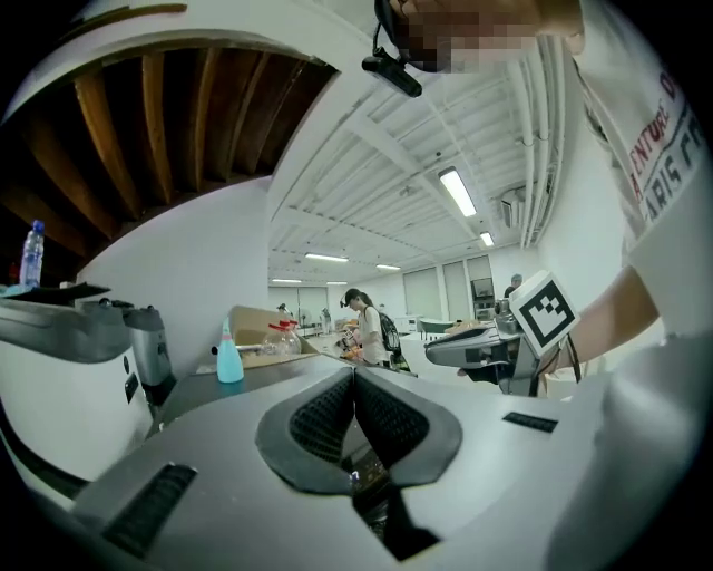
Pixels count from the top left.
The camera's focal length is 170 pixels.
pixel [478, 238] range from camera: 370 centimetres
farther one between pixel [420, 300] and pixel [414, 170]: Pixel [420, 300]
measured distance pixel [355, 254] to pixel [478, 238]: 336 centimetres
